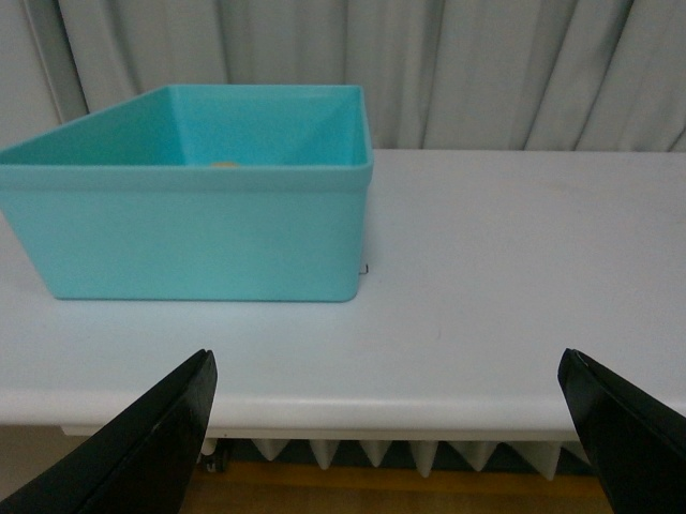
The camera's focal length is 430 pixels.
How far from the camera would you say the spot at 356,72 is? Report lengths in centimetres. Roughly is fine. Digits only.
60

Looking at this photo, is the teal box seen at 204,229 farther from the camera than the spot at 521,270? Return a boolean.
False

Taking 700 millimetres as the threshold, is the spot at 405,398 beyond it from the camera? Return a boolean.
False

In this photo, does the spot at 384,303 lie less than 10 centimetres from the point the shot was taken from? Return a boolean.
False

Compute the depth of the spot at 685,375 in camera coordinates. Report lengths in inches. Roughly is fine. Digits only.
12

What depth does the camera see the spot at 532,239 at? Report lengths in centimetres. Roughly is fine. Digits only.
45

